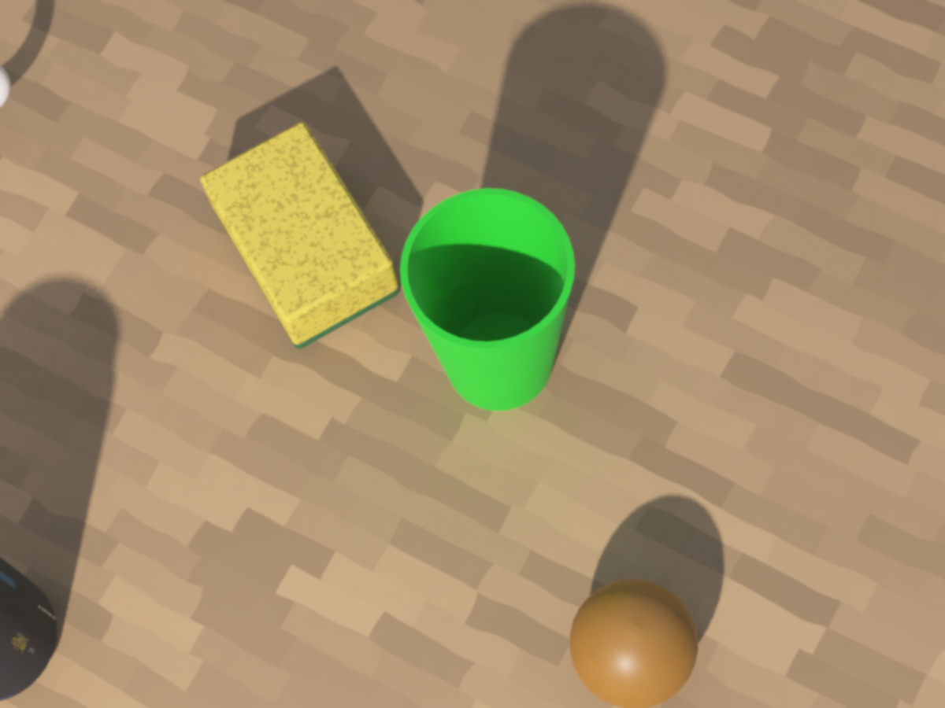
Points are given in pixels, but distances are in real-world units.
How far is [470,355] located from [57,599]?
0.238 m

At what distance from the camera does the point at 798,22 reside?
92.0 centimetres

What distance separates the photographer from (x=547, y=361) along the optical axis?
0.811 meters

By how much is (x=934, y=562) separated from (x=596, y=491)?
159mm

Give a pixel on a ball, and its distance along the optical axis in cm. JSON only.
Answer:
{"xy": [633, 643], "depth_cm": 75.5}

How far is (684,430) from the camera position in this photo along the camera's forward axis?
0.846 m

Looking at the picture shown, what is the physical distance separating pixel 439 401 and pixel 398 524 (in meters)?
0.064

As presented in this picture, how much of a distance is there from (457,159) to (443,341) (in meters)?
0.178

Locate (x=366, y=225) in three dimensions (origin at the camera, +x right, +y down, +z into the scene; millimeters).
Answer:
(-51, -62, 850)

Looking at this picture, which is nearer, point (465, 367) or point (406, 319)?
point (465, 367)

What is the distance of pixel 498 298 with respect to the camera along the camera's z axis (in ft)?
2.802

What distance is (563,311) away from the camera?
76.1 centimetres

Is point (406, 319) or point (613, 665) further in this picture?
point (406, 319)

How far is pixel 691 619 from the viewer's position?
30.51 inches

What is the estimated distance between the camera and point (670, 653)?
0.758 metres

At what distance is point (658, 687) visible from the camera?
0.761 m

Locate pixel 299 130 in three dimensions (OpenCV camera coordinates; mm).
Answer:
(-85, -110, 870)

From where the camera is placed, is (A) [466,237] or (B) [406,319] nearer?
(A) [466,237]
